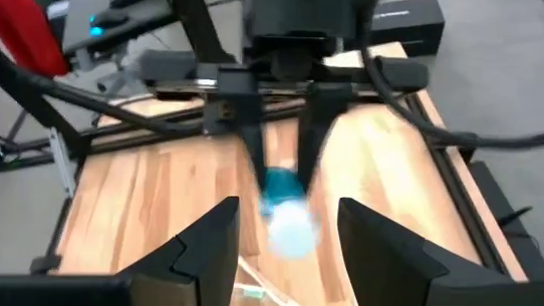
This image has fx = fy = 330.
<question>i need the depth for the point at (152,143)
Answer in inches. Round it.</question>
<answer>29</answer>
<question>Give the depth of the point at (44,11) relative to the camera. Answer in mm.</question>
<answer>1510</answer>
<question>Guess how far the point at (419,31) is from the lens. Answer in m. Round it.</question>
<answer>1.85</answer>
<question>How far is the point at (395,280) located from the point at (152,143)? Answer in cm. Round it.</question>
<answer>73</answer>
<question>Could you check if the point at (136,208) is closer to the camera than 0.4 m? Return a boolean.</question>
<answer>False</answer>
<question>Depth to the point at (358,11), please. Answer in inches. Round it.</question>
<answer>7</answer>
